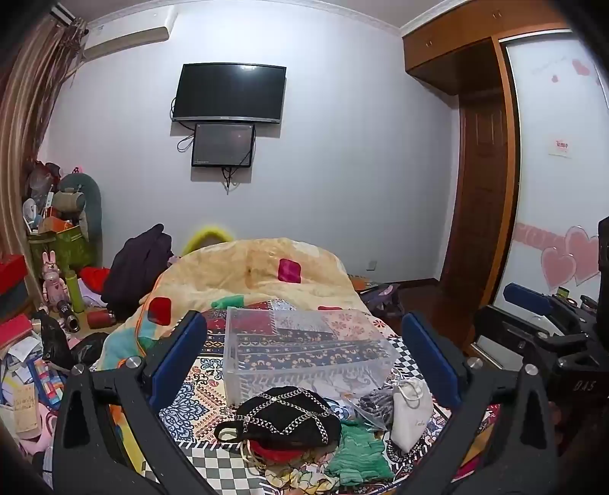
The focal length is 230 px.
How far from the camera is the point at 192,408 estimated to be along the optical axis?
236 mm

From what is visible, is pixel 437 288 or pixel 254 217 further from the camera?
pixel 437 288

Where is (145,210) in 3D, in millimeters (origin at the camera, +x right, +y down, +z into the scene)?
(-1130, -252, 1361)

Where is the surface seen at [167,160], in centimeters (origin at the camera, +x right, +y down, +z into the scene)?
(-93.9, -58.2, 131.8)

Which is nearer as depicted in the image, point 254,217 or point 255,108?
point 255,108

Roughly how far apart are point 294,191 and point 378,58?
1.428 metres

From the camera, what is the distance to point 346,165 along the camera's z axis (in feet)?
5.442

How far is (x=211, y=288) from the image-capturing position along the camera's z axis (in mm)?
732

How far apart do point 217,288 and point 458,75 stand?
92.36 inches

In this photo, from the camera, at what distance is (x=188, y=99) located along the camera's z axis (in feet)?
3.846

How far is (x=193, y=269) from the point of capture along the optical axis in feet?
2.527

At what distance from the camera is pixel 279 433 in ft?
0.582

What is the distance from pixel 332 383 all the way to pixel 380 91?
6.619 ft

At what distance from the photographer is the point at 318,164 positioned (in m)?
1.605

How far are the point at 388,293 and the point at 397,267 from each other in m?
0.634

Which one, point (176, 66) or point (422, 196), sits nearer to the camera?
point (176, 66)

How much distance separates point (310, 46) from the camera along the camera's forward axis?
1313mm

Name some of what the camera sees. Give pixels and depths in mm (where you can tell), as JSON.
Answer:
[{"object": "yellow quilt", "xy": [247, 274], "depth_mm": 779}, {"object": "white drawstring pouch", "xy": [409, 412], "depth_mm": 226}, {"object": "patterned bedspread", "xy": [198, 392], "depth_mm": 267}, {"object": "green cloth", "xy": [357, 453]}, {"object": "clear plastic box", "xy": [300, 350]}, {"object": "TV", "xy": [228, 93], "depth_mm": 1234}]
